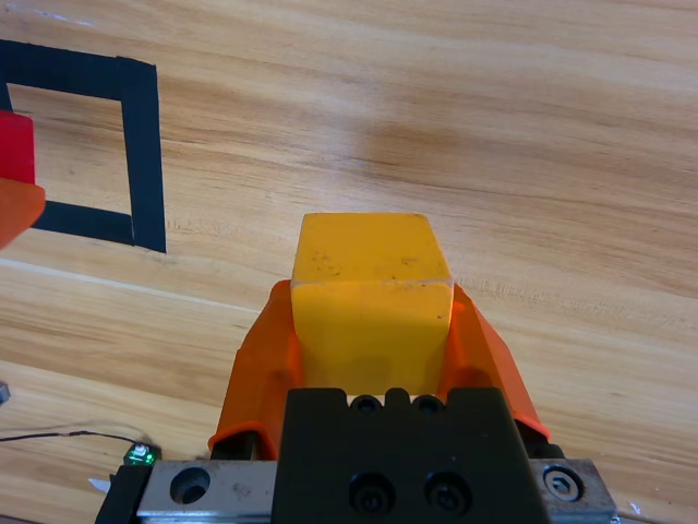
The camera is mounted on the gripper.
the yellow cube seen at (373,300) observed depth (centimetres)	11
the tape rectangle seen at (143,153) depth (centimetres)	23
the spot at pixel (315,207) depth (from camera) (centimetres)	23
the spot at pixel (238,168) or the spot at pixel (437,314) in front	spot at pixel (437,314)
